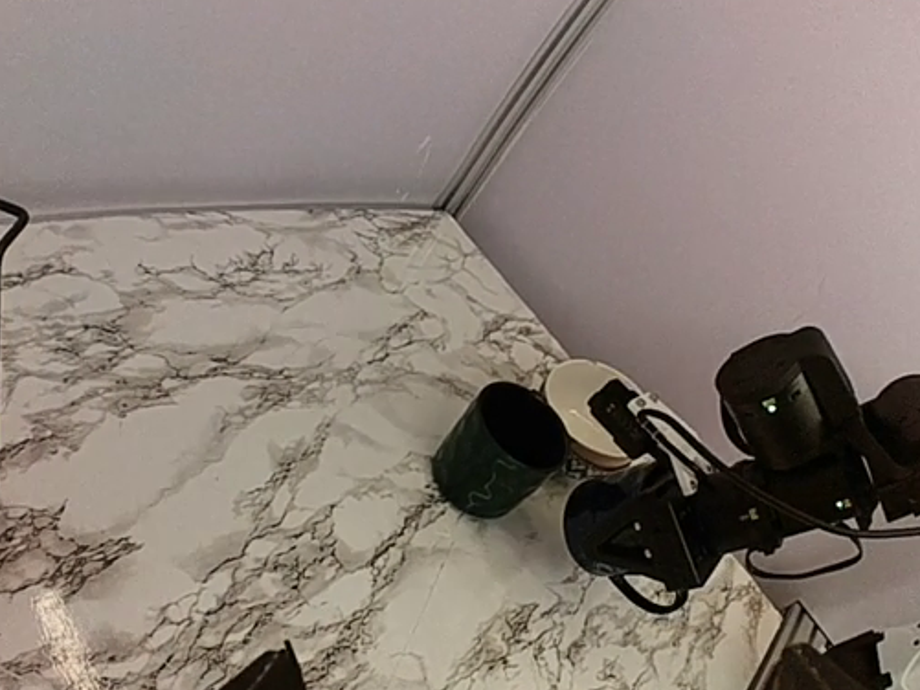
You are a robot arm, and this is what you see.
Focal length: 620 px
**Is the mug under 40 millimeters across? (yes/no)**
no

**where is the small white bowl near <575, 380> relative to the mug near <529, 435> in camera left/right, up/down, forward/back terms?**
right: 46 millimeters, up: 46 millimeters, forward: 79 millimeters

